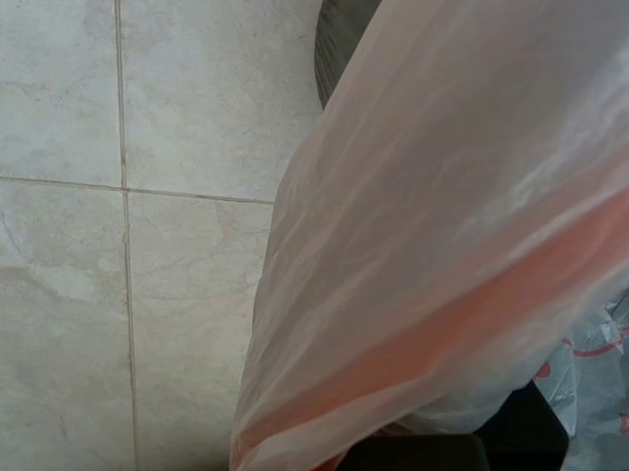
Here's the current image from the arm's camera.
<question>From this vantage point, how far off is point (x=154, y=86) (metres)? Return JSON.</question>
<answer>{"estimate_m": 0.301}</answer>
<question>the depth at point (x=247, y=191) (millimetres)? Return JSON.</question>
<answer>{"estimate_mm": 345}</answer>
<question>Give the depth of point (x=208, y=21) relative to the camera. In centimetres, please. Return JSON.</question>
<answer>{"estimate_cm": 28.6}</answer>
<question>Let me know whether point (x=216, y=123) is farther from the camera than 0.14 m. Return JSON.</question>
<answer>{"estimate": true}</answer>
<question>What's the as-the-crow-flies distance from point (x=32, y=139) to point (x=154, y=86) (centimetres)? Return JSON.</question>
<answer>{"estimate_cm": 9.1}</answer>
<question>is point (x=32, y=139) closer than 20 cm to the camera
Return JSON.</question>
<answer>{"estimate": false}</answer>
